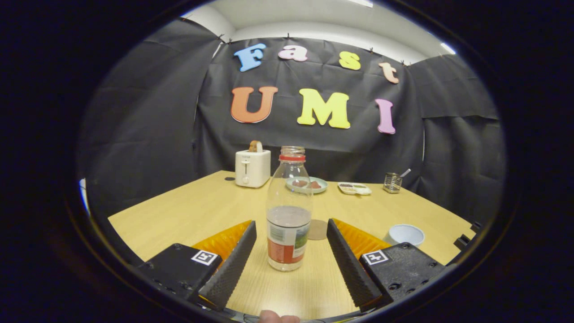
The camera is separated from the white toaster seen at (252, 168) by 59.6 centimetres.
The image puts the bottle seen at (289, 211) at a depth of 16.8 centimetres.
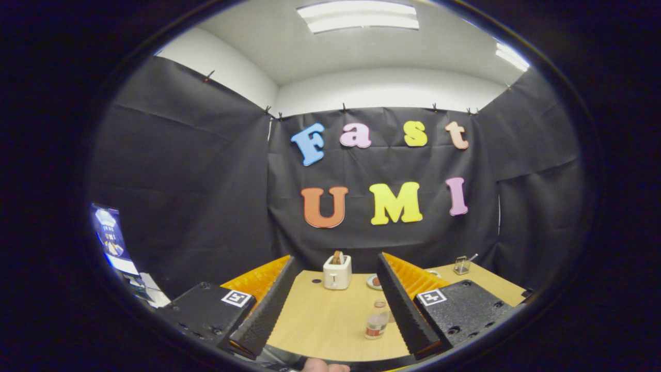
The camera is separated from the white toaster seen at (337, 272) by 73.6 centimetres.
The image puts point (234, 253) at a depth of 81.5 centimetres.
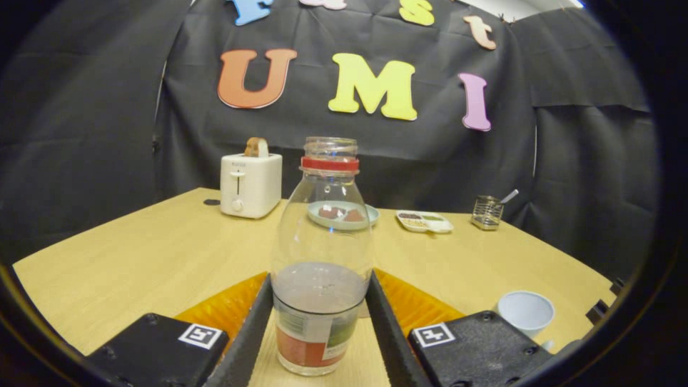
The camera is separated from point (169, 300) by 20.3 centimetres.
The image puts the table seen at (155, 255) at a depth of 28.3 centimetres.
